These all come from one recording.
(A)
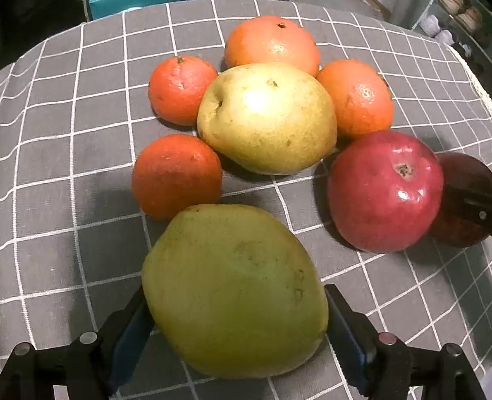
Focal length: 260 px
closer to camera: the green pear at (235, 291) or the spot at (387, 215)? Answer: Looking at the green pear at (235, 291) and the spot at (387, 215), what sits nearer the lens is the green pear at (235, 291).
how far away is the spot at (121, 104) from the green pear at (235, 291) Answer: Between the green pear at (235, 291) and the spot at (121, 104), the distance is 5.9 in.
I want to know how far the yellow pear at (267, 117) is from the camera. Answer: From the lens, the yellow pear at (267, 117) is about 4.1 in away.
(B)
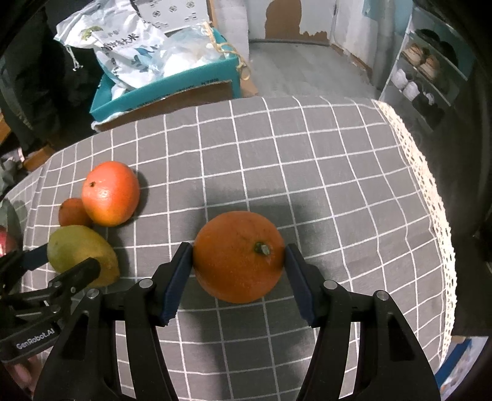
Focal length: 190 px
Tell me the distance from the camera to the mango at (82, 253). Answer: The distance from the camera to the mango at (82, 253) is 4.4 in.
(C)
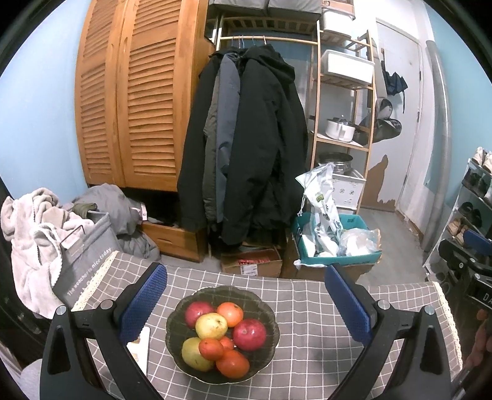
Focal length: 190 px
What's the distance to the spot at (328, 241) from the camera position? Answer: Seen from the camera, the spot at (328, 241) lies at a depth of 26.3 in.
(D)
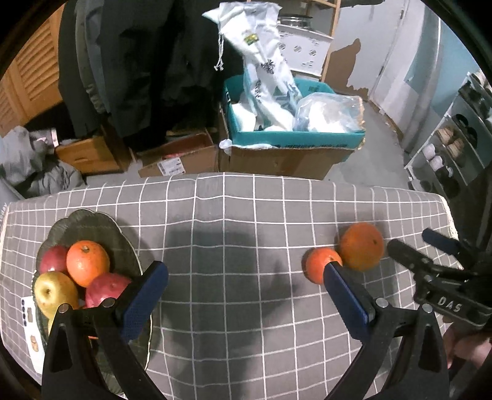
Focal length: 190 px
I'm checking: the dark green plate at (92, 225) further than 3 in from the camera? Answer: yes
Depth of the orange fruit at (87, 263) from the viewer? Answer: In this image, the depth of the orange fruit at (87, 263) is roughly 6.1 in.
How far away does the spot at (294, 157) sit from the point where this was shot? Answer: In camera coordinates, the spot at (294, 157) has a depth of 17.1 in.
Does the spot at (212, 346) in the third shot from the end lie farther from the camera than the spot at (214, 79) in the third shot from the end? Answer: no
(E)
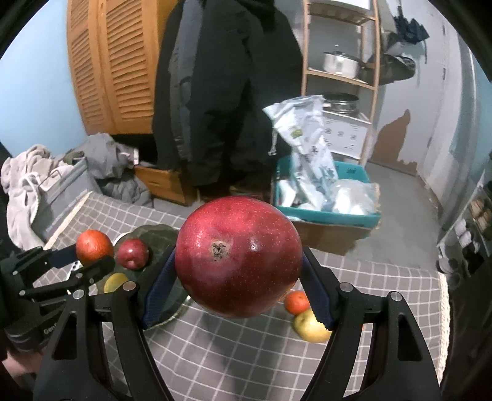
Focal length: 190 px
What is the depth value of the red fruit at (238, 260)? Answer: The z-distance from the camera to the red fruit at (238, 260) is 3.0 in.
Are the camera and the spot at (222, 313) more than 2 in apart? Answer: yes
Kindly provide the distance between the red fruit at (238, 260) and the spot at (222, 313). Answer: The vector from the red fruit at (238, 260) to the spot at (222, 313) has a length of 1.3 in.
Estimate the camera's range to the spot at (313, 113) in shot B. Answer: The spot at (313, 113) in shot B sits 7.6 in from the camera.
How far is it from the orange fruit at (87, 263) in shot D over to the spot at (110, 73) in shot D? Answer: The Euclidean distance from the orange fruit at (87, 263) in shot D to the spot at (110, 73) in shot D measures 14.4 in.
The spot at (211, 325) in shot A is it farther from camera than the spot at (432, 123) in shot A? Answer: no
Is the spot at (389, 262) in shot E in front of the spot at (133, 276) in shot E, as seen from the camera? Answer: no
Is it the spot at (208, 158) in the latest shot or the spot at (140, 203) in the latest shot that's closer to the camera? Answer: Out of the spot at (208, 158) in the latest shot and the spot at (140, 203) in the latest shot, closest to the camera is the spot at (208, 158) in the latest shot.
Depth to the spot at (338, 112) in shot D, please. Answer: The image puts the spot at (338, 112) in shot D at a depth of 15.6 in.
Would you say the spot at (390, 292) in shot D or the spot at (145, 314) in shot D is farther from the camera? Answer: Of the spot at (390, 292) in shot D and the spot at (145, 314) in shot D, the one farther from the camera is the spot at (390, 292) in shot D.
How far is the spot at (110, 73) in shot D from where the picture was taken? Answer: The spot at (110, 73) in shot D has a depth from the camera of 9.4 in.
